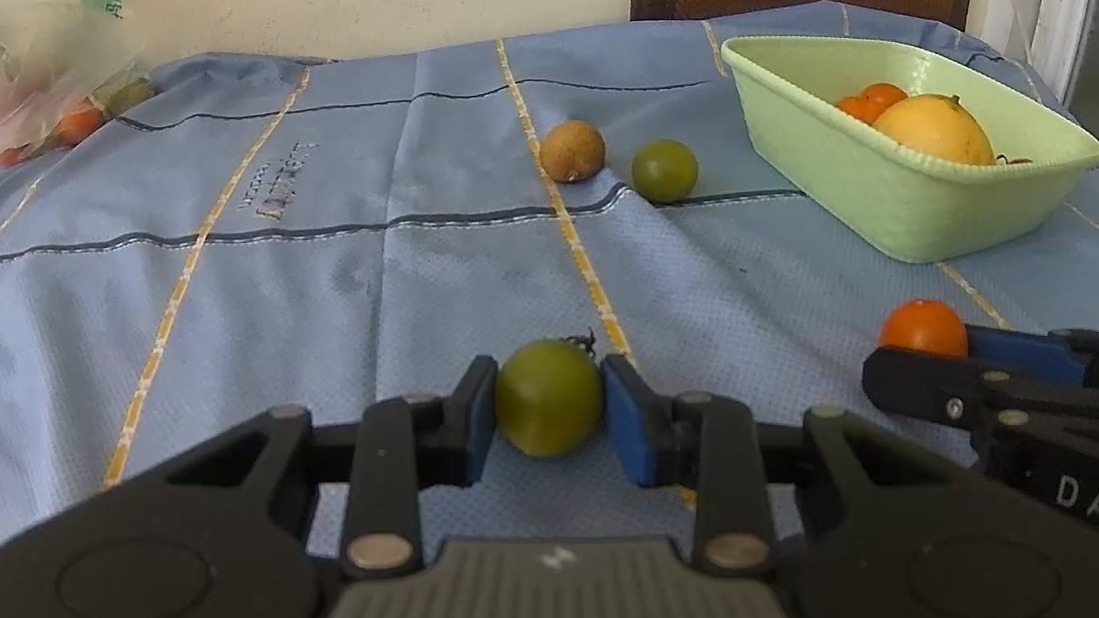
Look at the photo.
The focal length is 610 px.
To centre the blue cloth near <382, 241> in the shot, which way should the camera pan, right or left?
Left.
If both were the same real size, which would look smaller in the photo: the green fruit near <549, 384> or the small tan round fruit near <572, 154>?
The small tan round fruit.
